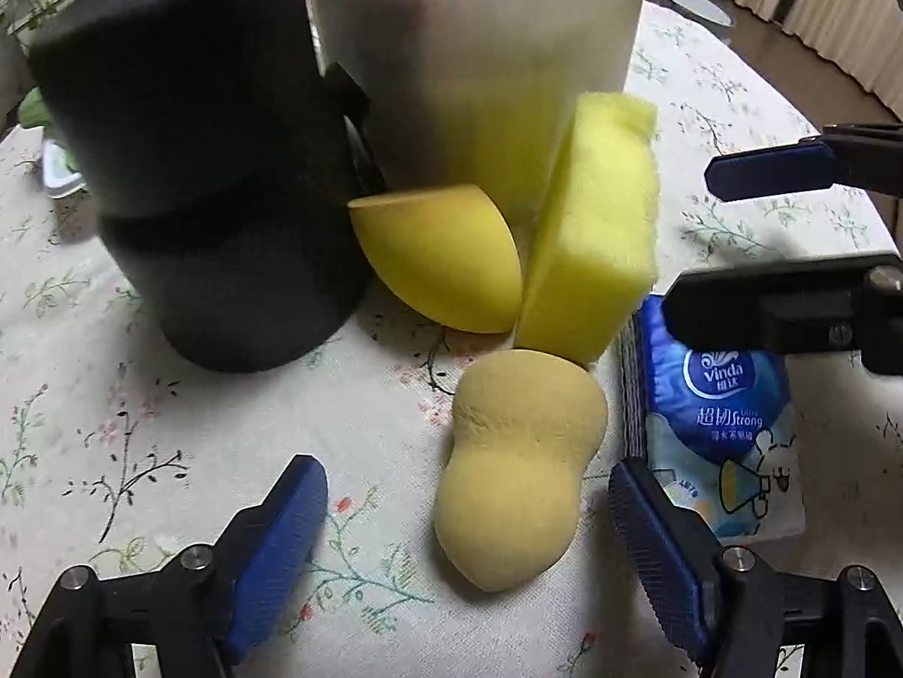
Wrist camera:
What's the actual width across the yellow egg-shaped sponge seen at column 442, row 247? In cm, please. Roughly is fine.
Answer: approximately 4 cm
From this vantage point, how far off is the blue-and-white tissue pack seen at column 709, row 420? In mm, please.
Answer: approximately 111 mm
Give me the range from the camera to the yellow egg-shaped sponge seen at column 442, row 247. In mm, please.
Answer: approximately 118 mm
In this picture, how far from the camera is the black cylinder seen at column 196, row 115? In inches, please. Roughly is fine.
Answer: approximately 3 in
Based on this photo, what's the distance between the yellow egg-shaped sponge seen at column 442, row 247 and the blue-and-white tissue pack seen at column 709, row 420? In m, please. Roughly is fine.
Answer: approximately 0.08 m
